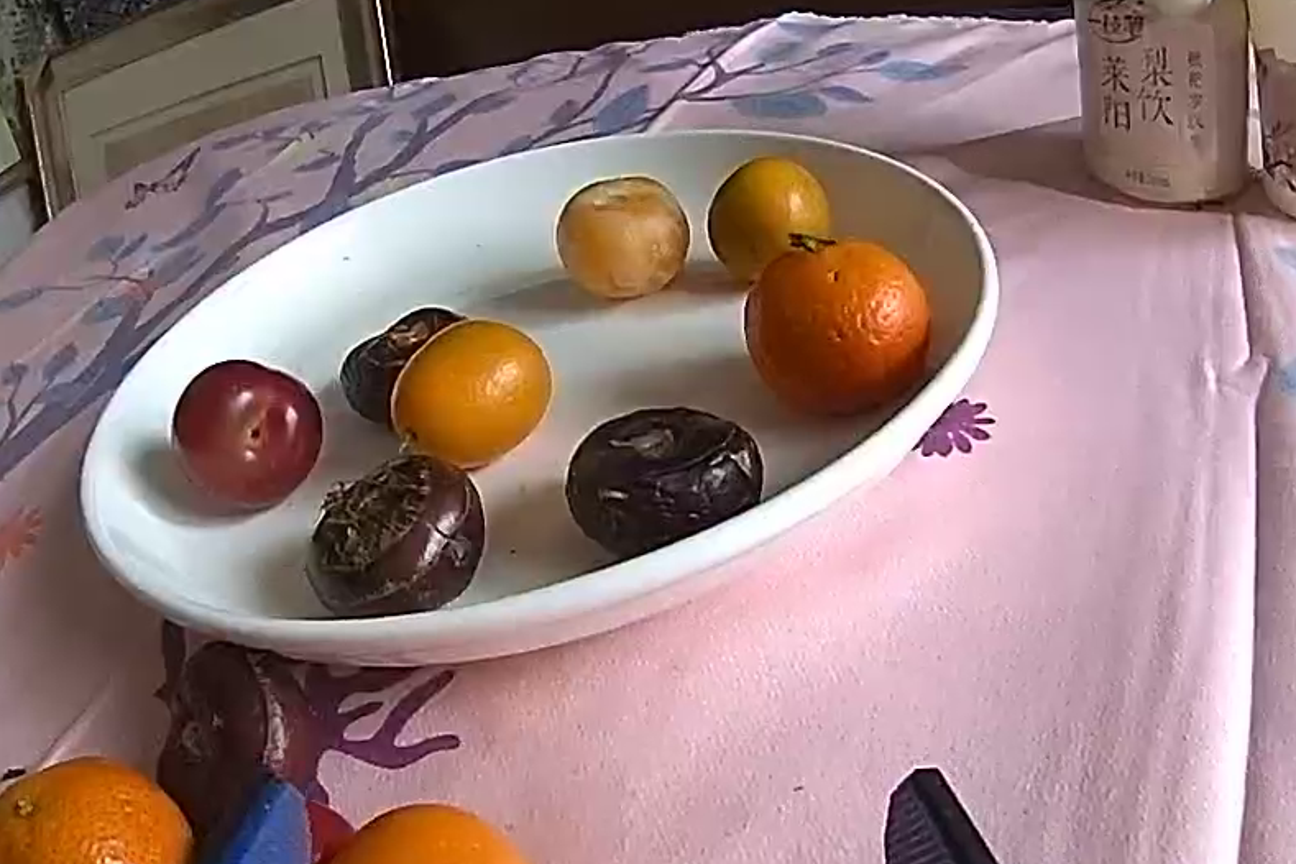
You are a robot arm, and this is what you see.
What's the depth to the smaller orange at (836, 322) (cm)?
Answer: 22.2 cm
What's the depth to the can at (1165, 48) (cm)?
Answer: 27.1 cm
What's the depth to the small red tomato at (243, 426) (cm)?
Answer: 25.0 cm
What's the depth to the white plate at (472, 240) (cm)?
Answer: 36.5 cm
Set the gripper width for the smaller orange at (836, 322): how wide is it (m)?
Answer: 0.044 m
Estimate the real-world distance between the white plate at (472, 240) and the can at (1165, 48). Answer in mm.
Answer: 259 mm
